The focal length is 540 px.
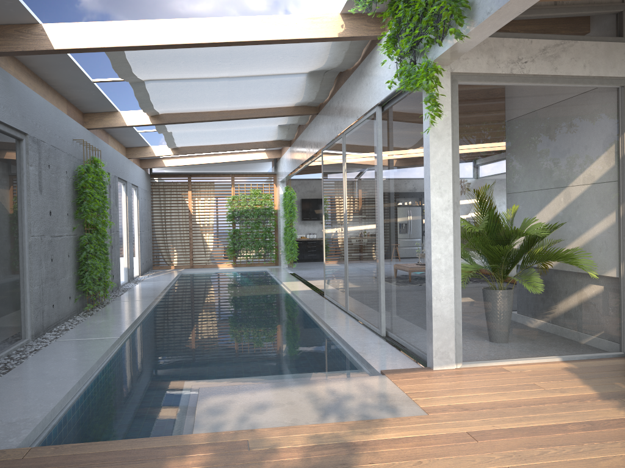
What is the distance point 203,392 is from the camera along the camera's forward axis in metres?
4.31

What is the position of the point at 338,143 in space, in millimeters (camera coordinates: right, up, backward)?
(409, 1431, -8543)

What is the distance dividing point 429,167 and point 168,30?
3.10 metres

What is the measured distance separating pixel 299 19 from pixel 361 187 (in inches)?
90.2

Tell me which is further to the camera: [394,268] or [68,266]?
[68,266]

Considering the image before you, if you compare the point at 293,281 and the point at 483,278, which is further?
the point at 293,281

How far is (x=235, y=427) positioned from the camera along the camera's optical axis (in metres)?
3.55

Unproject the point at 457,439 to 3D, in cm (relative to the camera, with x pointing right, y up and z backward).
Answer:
(88, -124, -328)

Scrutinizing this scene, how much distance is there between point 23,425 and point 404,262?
378 cm

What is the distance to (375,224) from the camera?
660 centimetres

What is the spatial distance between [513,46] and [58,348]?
18.6 feet

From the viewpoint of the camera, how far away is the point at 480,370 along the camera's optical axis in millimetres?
4783

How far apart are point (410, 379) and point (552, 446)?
1519 millimetres

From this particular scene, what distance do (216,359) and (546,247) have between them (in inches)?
137

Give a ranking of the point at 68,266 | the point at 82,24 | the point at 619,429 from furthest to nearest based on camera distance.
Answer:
the point at 68,266
the point at 82,24
the point at 619,429

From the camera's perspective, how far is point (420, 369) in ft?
15.9

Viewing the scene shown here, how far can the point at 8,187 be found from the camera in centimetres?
602

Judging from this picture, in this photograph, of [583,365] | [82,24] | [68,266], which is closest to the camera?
[583,365]

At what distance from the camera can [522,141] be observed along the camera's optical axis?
4994mm

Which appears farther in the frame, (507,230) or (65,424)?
(507,230)

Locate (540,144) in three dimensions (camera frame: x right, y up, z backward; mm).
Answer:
(2115, 830, -5022)

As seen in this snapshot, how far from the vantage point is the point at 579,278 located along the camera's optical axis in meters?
5.10

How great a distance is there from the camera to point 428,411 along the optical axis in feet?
12.3
